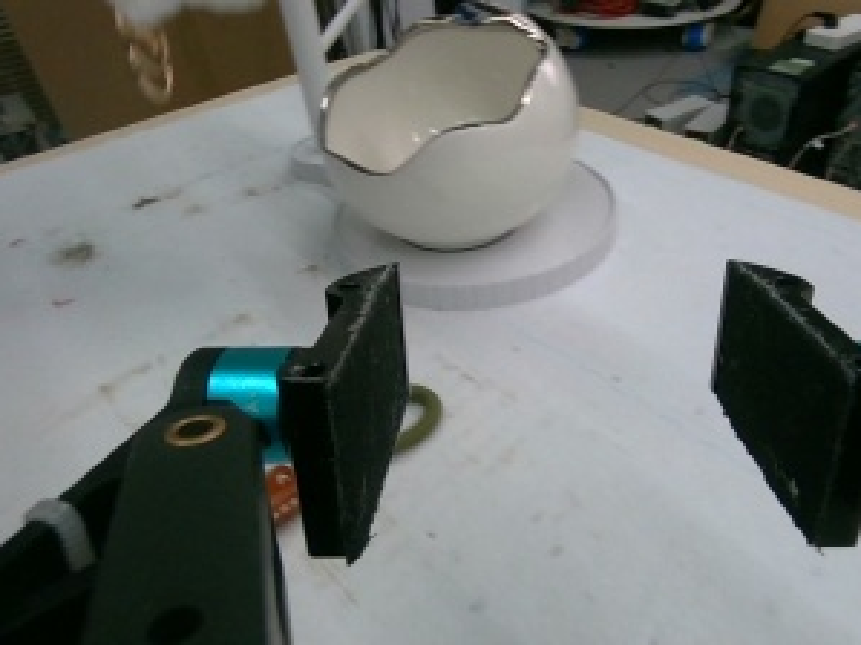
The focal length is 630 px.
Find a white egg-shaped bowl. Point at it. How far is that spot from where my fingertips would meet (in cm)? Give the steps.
Where the fingertips would meet: at (561, 381), depth ≈ 11.2 cm
White egg-shaped bowl: at (447, 136), depth ≈ 26.7 cm
Forward = object depth - fingertip depth = 26.7 - 11.2 = 15.5 cm
Right of the fingertips ≈ -3.6 cm
Down from the fingertips ≈ -9.5 cm
Distance = √(forward² + right² + down²) = √(15.5² + (-3.6)² + (-9.5)²) = 18.5 cm
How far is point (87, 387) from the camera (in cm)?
29.1
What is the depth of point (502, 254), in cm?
33.1
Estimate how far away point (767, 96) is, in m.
1.402
